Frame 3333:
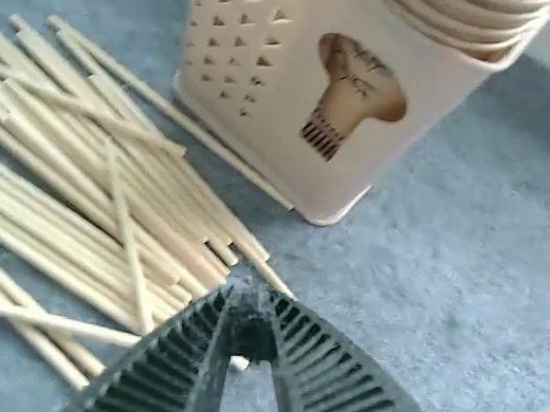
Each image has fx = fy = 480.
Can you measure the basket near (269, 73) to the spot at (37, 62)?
14.6 cm

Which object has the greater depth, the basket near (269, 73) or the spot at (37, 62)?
the spot at (37, 62)

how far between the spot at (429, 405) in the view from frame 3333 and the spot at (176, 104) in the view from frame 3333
23.8 cm

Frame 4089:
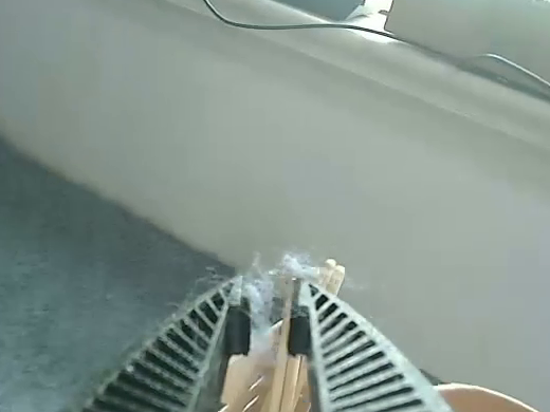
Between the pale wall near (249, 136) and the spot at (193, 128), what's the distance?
6.5 cm

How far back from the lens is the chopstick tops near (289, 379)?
23.0 cm

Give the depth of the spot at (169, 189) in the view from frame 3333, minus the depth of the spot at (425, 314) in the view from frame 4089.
-16.2 cm

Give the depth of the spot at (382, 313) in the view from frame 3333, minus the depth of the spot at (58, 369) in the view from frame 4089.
-7.1 cm

